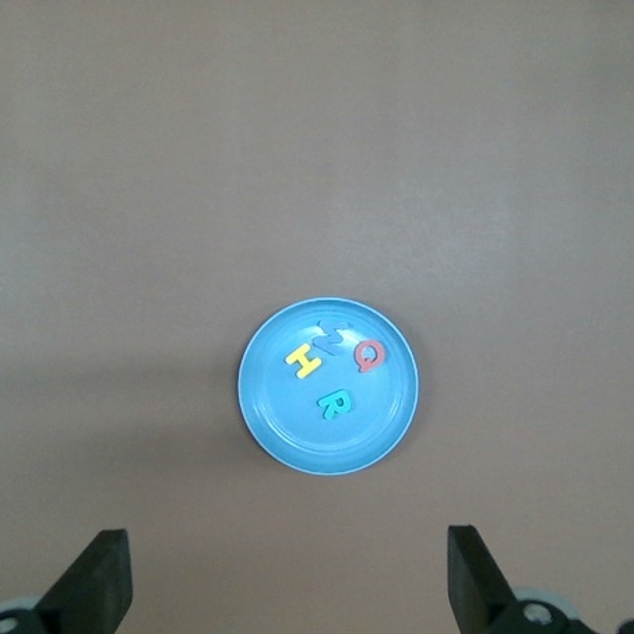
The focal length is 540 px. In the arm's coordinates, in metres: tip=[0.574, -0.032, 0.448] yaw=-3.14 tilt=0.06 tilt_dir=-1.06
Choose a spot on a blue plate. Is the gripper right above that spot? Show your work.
Blue plate: pixel (327, 373)
Going straight down, the gripper lands at: (323, 363)
Error right in the image ≈ 0.005 m
Error up in the image ≈ -0.012 m
Image right, in the arm's axes = (cos(yaw), sin(yaw)) = (cos(-3.14), sin(-3.14)) = (-1.000, -0.002)
Image up, in the arm's axes = (-sin(yaw), cos(yaw)) = (0.002, -1.000)
Move = error right × image right + error up × image up = 0.005 × (-1.000, -0.002) + (-0.012) × (0.002, -1.000) = (-0.005, 0.012) m
Target = tip + move = (0.574, -0.032) + (-0.005, 0.012) = (0.569, -0.020) m
Distance to move = √((-0.005)² + 0.012²) = 0.013 m
Lined up (within 0.02 m)? 0.013 < 0.02, so yes
